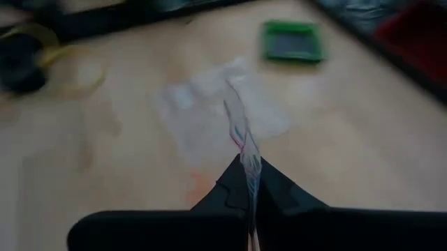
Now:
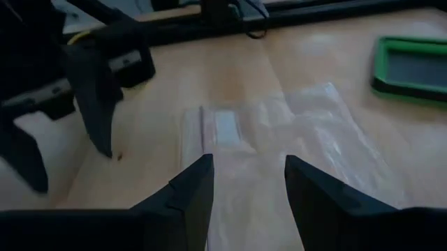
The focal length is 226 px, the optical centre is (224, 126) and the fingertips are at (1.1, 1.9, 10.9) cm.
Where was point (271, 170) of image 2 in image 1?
[218, 117]
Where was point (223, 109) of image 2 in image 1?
[177, 85]
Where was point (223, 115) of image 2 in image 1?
[179, 89]
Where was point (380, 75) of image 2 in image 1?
[271, 49]
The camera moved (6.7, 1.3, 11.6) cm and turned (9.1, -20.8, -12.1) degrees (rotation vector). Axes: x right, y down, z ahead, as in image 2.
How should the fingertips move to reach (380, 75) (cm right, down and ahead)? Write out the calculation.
Match in image 1: (271, 49)
Lens distortion: small
With the camera's turn undone = (271, 49) rotated by (-9.1, 20.8, 12.1) degrees = (378, 100)
Disparity in y = 100 - 75 = 25 px
Pixels from centre = 100 - 126 = -26 px
Depth = (focal length * move down - pixels from centre * move ahead) / disparity = (226 * 1.3 - (-26) * 11.6) / 25 = (293.8 - (-301.6)) / 25 = 595.4 / 25 = 23.8 cm
Right of the camera: about 16.7 cm
Down from the camera: about -5.4 cm
Offset = (right, down, depth) - fingertips = (16.7, -5.4, 23.8) - (1.1, 1.9, 10.9) = (15.6, -7.3, 12.9) cm
Between the fingers? no
